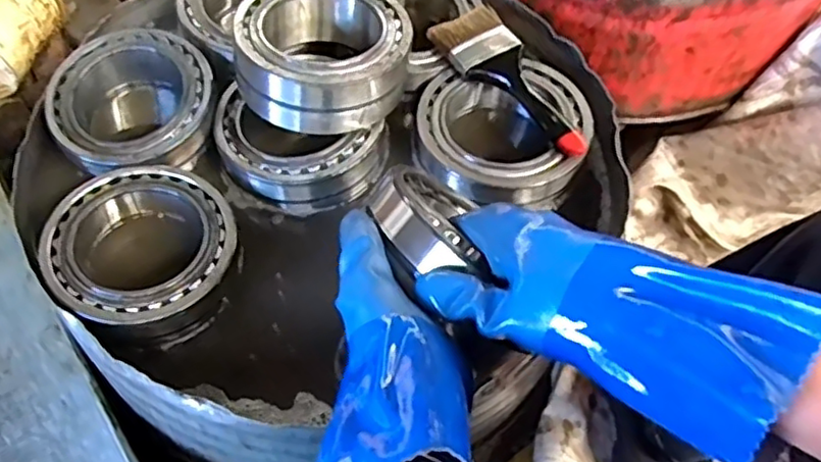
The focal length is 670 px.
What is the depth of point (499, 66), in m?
0.650
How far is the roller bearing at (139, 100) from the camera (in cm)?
66.8
